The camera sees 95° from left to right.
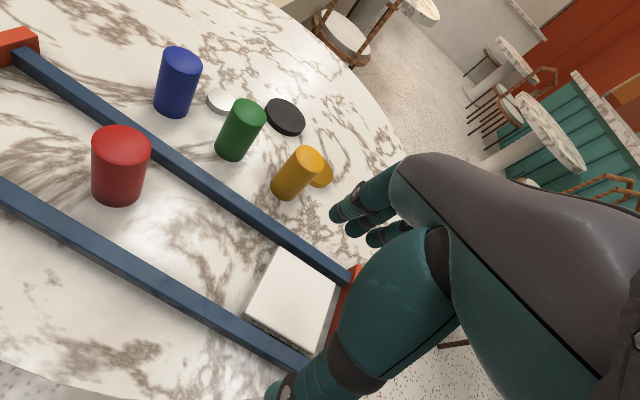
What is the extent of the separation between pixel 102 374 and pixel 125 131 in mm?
259

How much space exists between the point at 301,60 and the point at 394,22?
428.6 cm

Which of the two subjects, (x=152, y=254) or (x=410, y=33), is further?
(x=410, y=33)

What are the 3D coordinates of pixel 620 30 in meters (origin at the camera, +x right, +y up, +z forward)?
(4.989, 2.814, 4.907)

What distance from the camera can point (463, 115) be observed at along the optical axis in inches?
157.20

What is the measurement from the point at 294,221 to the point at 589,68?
7.012m

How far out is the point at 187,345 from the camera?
0.357 metres

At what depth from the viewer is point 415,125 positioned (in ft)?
9.684

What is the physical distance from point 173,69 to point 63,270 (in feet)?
0.961

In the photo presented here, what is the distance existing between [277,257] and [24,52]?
439mm

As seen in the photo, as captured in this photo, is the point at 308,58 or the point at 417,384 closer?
the point at 308,58

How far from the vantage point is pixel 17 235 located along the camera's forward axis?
1.051ft

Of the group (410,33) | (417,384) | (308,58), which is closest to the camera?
(308,58)

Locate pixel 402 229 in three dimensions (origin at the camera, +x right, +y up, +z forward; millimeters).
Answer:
(49, -18, 177)

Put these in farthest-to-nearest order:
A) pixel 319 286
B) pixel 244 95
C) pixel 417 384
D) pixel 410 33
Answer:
pixel 410 33
pixel 417 384
pixel 244 95
pixel 319 286

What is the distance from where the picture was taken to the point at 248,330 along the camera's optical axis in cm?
37.9

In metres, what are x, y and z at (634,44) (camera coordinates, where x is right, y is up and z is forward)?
(4.947, 2.446, 4.649)

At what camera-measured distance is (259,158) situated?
1.859 feet

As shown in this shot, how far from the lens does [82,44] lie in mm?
475

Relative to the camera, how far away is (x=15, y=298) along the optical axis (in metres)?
0.297

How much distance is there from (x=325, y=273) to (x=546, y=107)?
15.499ft

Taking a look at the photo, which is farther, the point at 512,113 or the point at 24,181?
the point at 512,113

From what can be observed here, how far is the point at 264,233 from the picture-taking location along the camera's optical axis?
0.484 metres
